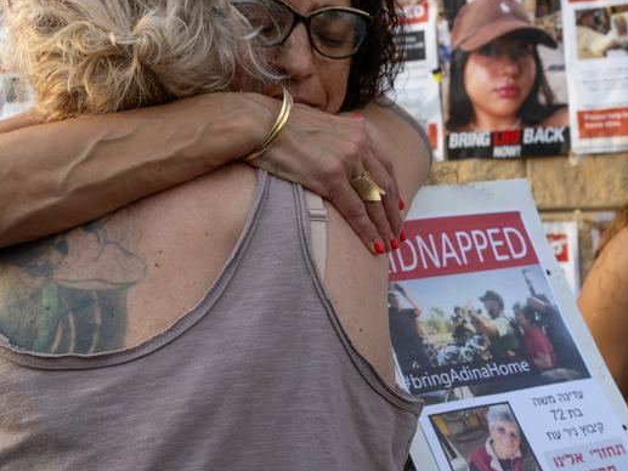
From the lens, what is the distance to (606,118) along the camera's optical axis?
2.76 m

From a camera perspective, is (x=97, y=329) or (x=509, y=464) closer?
(x=97, y=329)

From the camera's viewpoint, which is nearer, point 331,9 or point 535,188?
point 331,9

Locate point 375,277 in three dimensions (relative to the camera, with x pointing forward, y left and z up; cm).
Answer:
(129, -7, -5)

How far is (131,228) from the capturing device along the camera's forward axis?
1.20 m

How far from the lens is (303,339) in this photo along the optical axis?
1.14 meters

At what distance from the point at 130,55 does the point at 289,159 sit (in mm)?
215

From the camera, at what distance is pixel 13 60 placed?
52.2 inches

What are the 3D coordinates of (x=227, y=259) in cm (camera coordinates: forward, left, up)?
(116, 9, -2)

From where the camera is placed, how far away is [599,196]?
2791 mm

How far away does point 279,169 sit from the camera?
1.25m

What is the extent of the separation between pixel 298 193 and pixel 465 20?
6.02 ft

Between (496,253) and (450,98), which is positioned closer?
(496,253)

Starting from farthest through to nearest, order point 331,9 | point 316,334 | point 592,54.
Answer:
point 592,54 → point 331,9 → point 316,334

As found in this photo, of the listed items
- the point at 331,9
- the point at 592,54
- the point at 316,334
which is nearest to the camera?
the point at 316,334

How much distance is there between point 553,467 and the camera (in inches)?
66.0

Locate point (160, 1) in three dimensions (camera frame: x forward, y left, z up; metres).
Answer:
(1.25, 0.17, 0.27)

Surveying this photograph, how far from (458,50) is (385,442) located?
1880 millimetres

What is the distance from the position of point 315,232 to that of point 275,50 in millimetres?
442

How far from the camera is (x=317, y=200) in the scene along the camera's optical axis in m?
1.23

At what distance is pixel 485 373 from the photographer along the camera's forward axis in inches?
67.7

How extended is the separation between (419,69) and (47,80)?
6.06 feet

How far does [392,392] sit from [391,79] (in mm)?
869
